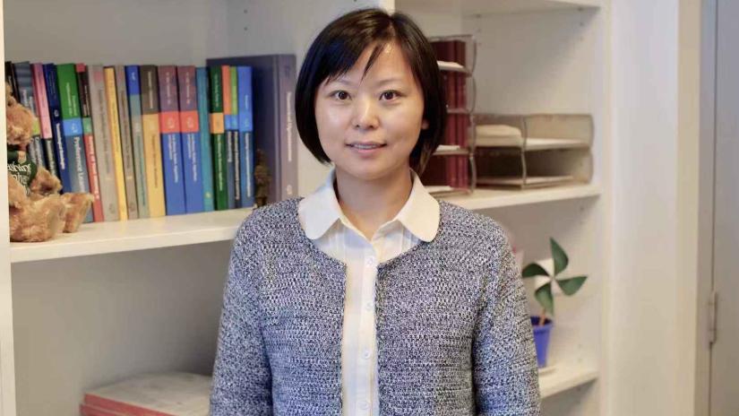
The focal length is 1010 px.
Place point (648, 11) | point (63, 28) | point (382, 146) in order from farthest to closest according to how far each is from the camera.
point (648, 11) → point (63, 28) → point (382, 146)

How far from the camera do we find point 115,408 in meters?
1.35

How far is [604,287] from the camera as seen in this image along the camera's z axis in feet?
5.86

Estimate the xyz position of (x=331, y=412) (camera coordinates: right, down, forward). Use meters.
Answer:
(-0.04, 0.24, 1.16)

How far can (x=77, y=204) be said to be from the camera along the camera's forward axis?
116 centimetres

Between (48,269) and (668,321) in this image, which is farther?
(668,321)

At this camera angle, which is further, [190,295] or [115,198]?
[190,295]

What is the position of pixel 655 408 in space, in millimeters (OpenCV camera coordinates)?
(499, 350, 1761)

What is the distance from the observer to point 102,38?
4.58 feet

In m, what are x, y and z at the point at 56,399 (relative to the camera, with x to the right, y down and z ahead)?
(-0.43, 0.26, 1.38)

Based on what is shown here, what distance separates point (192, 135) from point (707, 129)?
1.08 meters

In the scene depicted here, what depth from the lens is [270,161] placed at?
141 centimetres

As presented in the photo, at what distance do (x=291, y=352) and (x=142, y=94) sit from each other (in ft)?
1.30

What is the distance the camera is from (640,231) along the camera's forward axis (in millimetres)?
1741

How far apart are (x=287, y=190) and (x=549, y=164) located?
1.95ft

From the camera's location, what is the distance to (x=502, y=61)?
1894 mm

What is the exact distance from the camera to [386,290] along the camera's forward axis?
3.84ft

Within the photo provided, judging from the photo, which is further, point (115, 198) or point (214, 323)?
point (214, 323)

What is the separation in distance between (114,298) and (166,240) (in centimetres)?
32

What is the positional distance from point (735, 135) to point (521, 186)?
53 cm

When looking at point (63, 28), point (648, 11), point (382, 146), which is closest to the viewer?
point (382, 146)

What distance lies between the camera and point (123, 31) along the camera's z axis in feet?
4.65

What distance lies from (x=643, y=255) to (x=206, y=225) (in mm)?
838
